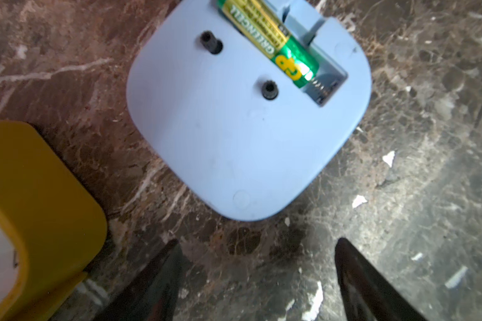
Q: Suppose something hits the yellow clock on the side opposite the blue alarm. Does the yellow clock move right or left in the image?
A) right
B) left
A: A
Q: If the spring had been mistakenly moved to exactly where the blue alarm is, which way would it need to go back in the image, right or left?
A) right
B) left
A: A
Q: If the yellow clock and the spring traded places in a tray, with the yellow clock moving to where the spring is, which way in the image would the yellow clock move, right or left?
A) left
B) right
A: B
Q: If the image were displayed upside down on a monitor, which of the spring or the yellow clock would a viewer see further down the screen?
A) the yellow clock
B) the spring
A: B
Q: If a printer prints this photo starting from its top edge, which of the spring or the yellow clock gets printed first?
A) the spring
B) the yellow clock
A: A
